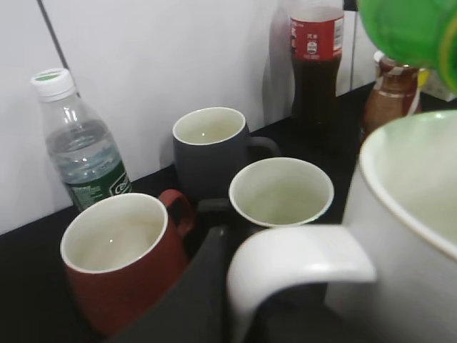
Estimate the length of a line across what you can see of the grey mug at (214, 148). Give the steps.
Actual size ≈ 9.1 cm
Edge pixels: (178, 177), (246, 123)
Size in pixels = sqrt((246 - 178)^2 + (177 - 123)^2) = 87 px
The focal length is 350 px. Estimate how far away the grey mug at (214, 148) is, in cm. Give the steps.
Depth = focal length * actual size / size in pixels = 350 * 9.1 / 87 = 36.6 cm
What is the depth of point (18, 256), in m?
0.348
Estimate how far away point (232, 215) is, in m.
0.273
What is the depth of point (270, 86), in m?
0.467
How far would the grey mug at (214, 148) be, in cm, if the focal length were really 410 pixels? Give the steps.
Depth = focal length * actual size / size in pixels = 410 * 9.1 / 87 = 42.9 cm
